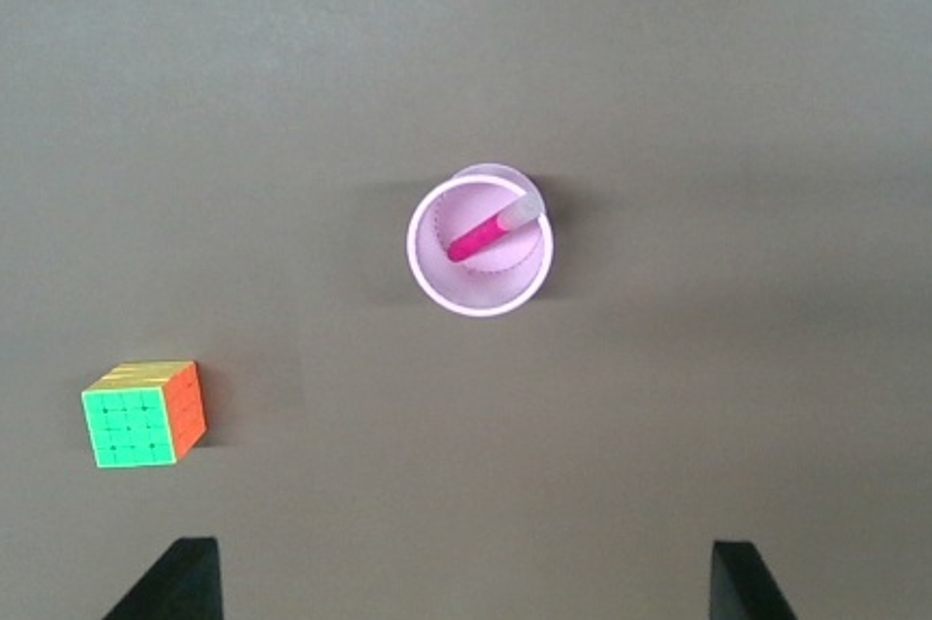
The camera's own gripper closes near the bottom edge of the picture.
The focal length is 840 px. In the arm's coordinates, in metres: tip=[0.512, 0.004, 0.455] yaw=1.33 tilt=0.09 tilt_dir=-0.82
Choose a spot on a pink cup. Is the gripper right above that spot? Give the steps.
Pink cup: at (500, 278)
Going straight down, the gripper lands at: (531, 282)
Offset right in the picture ≈ -0.024 m
Offset up in the picture ≈ -0.007 m
Picture right, in the arm's axes = (cos(yaw), sin(yaw)) = (cos(1.33), sin(1.33)) = (0.238, 0.971)
Picture up, in the arm's axes = (-sin(yaw), cos(yaw)) = (-0.971, 0.238)
Move = offset right × picture right + offset up × picture up = -0.024 × (0.238, 0.971) + (-0.007) × (-0.971, 0.238) = (0.001, -0.025) m
Target = tip + move = (0.512, 0.004) + (0.001, -0.025) = (0.513, -0.021) m
Length of the move = √(0.001² + (-0.025)²) = 0.025 m
Lined up (within 0.02 m)? 0.025 ≥ 0.02, so no
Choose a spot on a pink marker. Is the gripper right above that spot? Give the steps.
Pink marker: at (528, 205)
Going straight down, the gripper lands at: (531, 282)
Offset right in the picture ≈ -0.001 m
Offset up in the picture ≈ 0.049 m
Picture right, in the arm's axes = (cos(yaw), sin(yaw)) = (cos(1.33), sin(1.33)) = (0.238, 0.971)
Picture up, in the arm's axes = (-sin(yaw), cos(yaw)) = (-0.971, 0.238)
Move = offset right × picture right + offset up × picture up = -0.001 × (0.238, 0.971) + 0.049 × (-0.971, 0.238) = (-0.048, 0.011) m
Target = tip + move = (0.512, 0.004) + (-0.048, 0.011) = (0.464, 0.015) m
Length of the move = √((-0.048)² + 0.011²) = 0.049 m
Lined up (within 0.02 m)? 0.049 ≥ 0.02, so no
